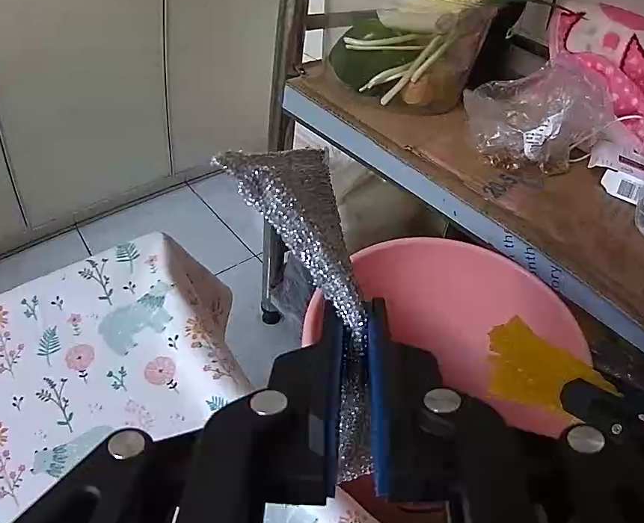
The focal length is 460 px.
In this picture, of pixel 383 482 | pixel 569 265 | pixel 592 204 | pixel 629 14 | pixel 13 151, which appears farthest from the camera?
pixel 13 151

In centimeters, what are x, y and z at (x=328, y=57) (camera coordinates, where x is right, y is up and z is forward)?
(0.6, 24.6, 51.7)

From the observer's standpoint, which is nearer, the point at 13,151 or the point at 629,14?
the point at 629,14

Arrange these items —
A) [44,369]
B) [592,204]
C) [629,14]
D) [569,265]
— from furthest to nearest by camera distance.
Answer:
1. [629,14]
2. [592,204]
3. [569,265]
4. [44,369]

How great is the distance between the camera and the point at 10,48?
655 mm

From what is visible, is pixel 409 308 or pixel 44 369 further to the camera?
pixel 409 308

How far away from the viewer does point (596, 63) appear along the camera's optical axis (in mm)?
471

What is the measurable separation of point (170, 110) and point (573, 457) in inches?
43.02

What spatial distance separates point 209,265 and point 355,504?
84.1 centimetres

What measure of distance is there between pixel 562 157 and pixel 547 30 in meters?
0.288

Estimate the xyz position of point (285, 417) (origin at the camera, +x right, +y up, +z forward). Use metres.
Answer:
(-0.007, -0.029, 0.082)

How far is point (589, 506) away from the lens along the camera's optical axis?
5.5 centimetres

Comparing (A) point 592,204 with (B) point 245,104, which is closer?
(A) point 592,204

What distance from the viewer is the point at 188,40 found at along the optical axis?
0.912 meters

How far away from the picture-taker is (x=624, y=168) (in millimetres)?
421

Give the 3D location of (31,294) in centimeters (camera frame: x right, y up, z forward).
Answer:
(-22.3, -3.3, 30.3)

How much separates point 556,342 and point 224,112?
39.06 inches

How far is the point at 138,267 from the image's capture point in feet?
1.130

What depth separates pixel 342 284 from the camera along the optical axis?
0.116 meters

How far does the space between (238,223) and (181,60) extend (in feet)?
1.371

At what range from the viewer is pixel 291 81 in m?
0.562

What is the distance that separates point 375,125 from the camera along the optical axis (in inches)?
19.35

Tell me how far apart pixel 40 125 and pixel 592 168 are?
0.986m
